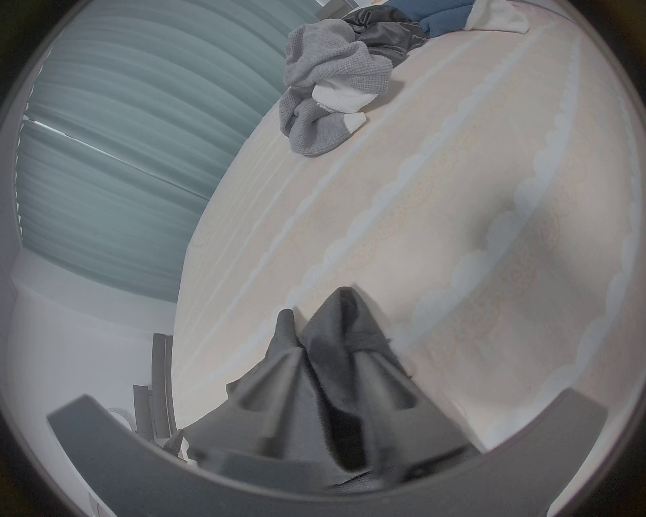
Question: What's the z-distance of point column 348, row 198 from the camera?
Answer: approximately 15 cm

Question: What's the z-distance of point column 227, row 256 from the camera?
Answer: approximately 33 cm

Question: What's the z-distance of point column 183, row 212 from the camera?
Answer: approximately 122 cm

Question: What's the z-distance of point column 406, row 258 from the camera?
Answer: approximately 10 cm

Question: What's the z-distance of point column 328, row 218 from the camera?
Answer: approximately 16 cm

